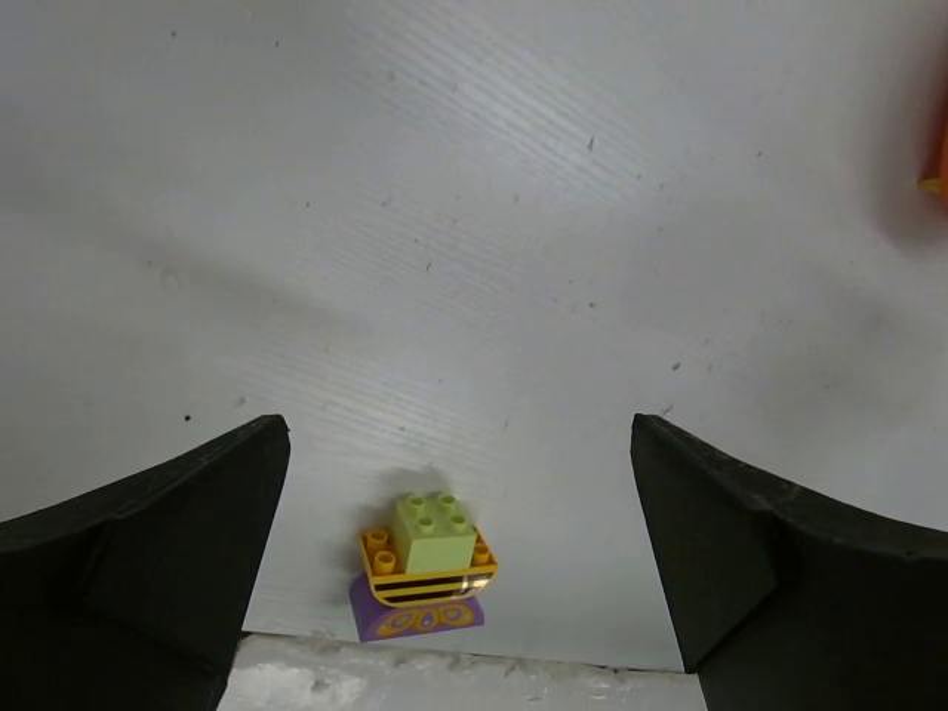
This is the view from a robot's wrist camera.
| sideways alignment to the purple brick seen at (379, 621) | 0.040m to the left |
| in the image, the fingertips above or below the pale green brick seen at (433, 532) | above |
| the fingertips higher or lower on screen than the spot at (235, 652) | higher |
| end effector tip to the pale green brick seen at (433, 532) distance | 0.129m |
